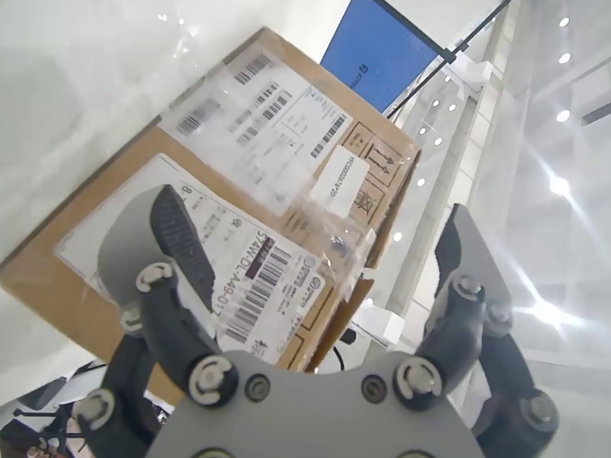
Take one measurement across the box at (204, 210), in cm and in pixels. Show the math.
Physical size ≈ 16.0 cm
Endpoints: (124, 148), (335, 311)
Size in pixels = sqrt((335 - 124)^2 + (311 - 148)^2) = 267 px
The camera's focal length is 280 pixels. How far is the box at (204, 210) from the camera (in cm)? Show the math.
Distance from the camera = focal length * physical size / size in pixels = 280 * 16.0 / 267 = 16.8 cm
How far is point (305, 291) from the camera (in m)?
0.169
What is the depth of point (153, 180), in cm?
15.6
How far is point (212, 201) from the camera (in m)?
0.165
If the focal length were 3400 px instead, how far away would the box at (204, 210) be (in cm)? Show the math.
Distance from the camera = focal length * physical size / size in pixels = 3400 * 16.0 / 267 = 203.7 cm
